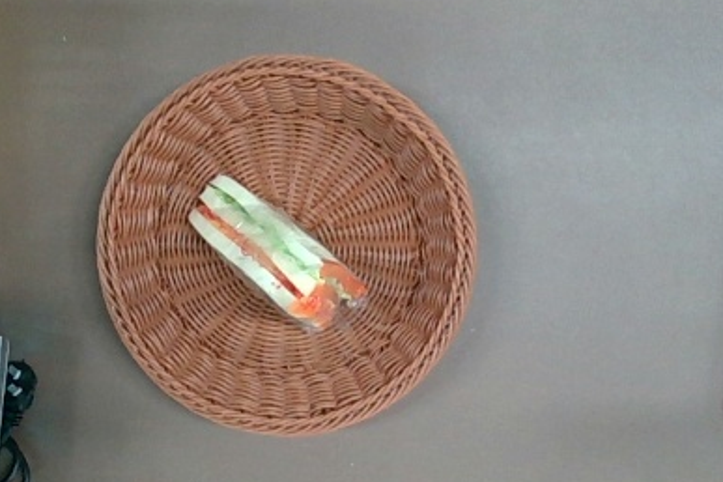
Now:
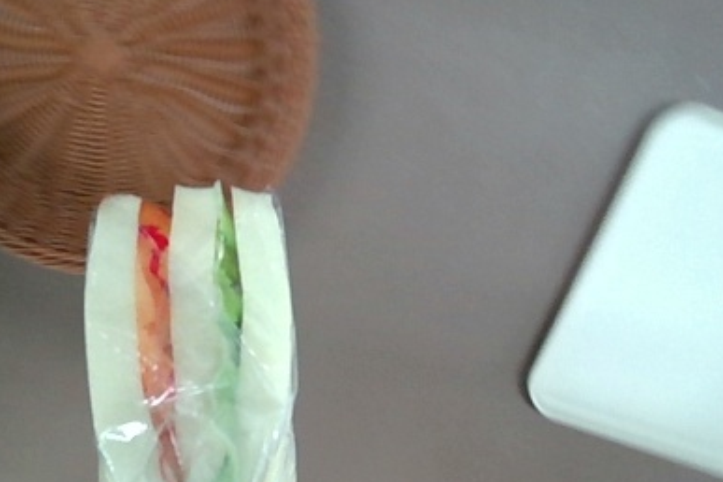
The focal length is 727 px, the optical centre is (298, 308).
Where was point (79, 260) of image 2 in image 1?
[313, 421]
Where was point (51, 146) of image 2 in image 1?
[258, 334]
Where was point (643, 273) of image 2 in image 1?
out of view
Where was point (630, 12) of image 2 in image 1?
[715, 72]
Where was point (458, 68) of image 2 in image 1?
[581, 164]
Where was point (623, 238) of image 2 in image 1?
out of view
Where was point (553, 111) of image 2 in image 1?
[677, 172]
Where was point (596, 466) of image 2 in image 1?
out of view
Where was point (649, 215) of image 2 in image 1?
out of view
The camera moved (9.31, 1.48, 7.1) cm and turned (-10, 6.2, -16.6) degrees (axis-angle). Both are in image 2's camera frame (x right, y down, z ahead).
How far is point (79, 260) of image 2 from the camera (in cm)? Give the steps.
Same point in image 1: (313, 421)
Lens distortion: small
Without the rotation = (313, 421) rotated by (10, -6.2, 16.6) degrees = (221, 283)
Parallax in x = 221 - 79 = 142 px
Pixels from centre = 221 - 298 = -77 px
Depth = (focal length * move right - pixels from centre * move ahead) / parallax = (727 * 9.31 - (-77) * 7.1) / 142 = (6768.37 - (-546.7)) / 142 = 7315.07 / 142 = 51.5 cm
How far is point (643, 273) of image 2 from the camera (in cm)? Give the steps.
Same point in image 1: out of view, so can't triangulate
Depth by eye: about 57.4 cm
